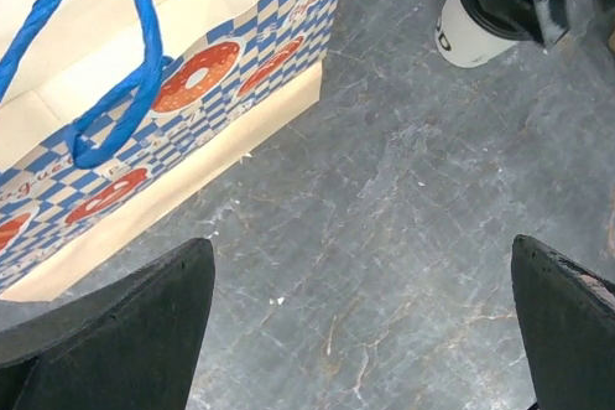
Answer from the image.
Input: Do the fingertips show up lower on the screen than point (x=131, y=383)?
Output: No.
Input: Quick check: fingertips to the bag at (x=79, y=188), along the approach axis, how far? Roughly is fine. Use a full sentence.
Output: Counting only the direction the gripper points, the bag at (x=79, y=188) is ahead of the jaw tips by 3in.
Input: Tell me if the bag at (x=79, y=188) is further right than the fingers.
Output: no
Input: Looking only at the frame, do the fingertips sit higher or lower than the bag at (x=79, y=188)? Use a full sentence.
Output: In the frame, the fingertips appear lower than the bag at (x=79, y=188).
